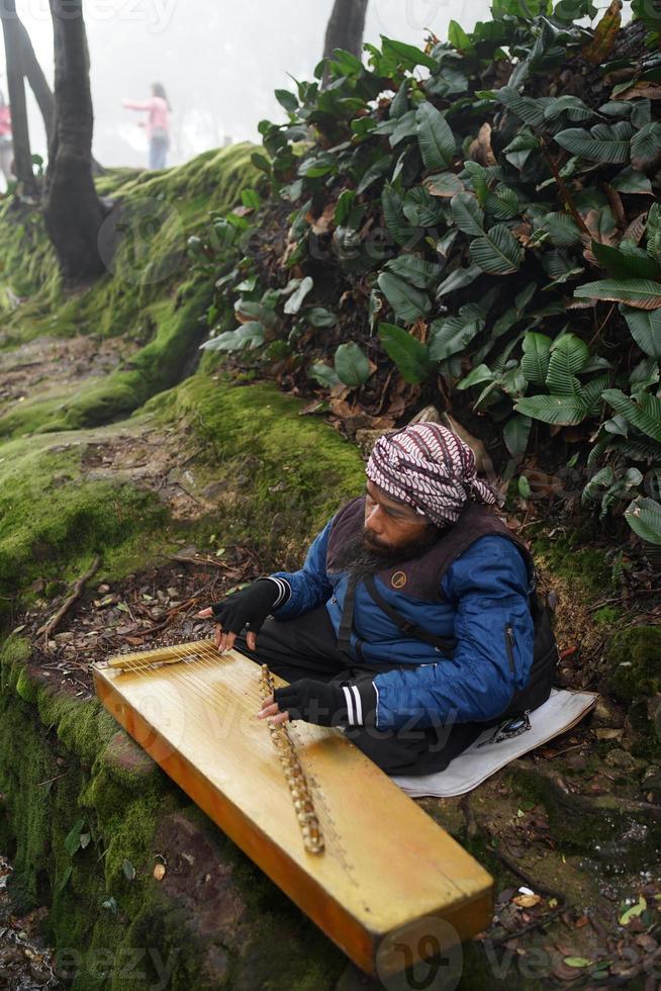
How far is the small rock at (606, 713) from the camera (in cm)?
299.6
